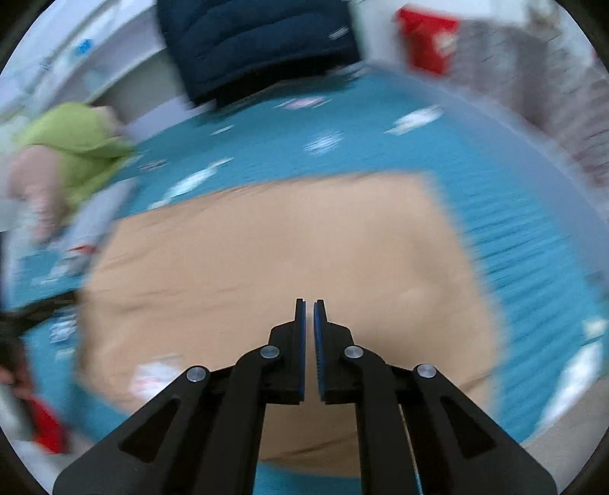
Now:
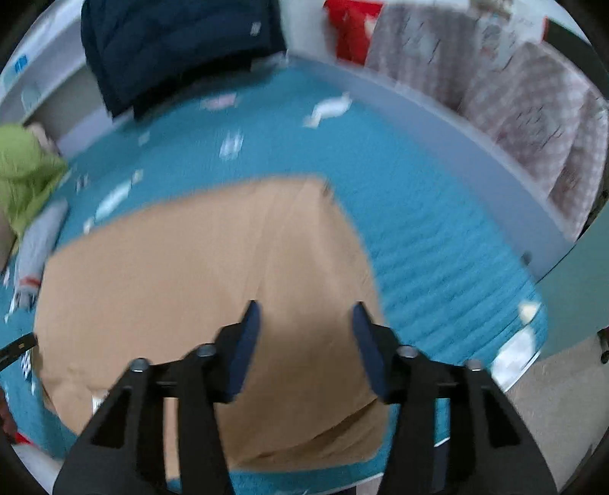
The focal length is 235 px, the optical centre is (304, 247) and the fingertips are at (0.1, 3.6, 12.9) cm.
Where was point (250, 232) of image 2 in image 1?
[343, 222]
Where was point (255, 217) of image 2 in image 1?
[349, 208]
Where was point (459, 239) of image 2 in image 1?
[542, 253]
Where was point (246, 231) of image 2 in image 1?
[339, 221]
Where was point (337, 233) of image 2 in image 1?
[442, 231]
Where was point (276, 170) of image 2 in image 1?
[367, 168]
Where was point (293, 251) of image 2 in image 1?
[391, 244]
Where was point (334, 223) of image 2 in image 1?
[439, 221]
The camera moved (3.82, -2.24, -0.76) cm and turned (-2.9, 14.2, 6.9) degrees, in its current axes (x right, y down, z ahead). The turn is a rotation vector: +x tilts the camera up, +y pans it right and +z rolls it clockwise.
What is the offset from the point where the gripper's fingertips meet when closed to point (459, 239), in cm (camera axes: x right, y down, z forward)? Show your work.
In image 1: (542, 253)
Lens distortion: too large to triangulate
Estimated depth ≈ 22.0 cm
Right of the camera ≈ 17.2 cm
Down from the camera ≈ -0.9 cm
Offset = (right, down, depth) − fingertips = (17.2, -0.9, 22.0) − (0.1, 3.6, 12.9) = (17.1, -4.5, 9.1) cm
Between the fingers? no
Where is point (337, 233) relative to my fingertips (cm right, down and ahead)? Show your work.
In image 1: (442, 231)
Lens distortion: too large to triangulate
Estimated depth ≈ 21.4 cm
Right of the camera = (x − centre x) × depth / focal length = (337 − 304) × 21.4 / 235 = 3.0 cm
Down from the camera = (y − centre y) × depth / focal length = (233 − 247) × 21.4 / 235 = -1.3 cm
Offset = (right, down, depth) − fingertips = (3.0, -1.3, 21.4) − (0.1, 3.6, 12.9) = (2.9, -4.9, 8.5) cm
Between the fingers? no
